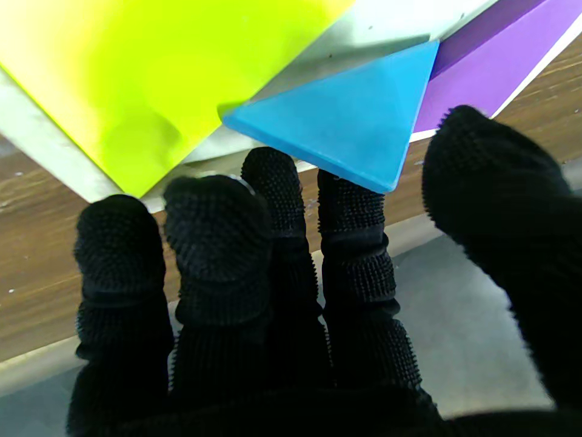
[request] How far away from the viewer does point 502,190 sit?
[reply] 63 mm
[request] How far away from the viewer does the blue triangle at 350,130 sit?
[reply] 90 mm
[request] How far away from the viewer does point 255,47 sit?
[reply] 66 mm
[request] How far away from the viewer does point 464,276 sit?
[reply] 357 mm
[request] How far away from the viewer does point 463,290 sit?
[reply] 352 mm
